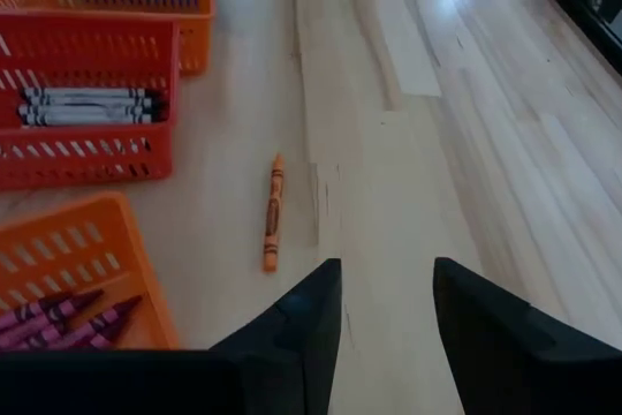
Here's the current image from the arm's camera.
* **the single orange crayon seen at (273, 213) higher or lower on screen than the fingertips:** higher
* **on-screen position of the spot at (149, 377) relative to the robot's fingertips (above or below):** below
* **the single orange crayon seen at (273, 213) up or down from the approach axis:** down
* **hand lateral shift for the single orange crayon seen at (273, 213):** left 2.4 in
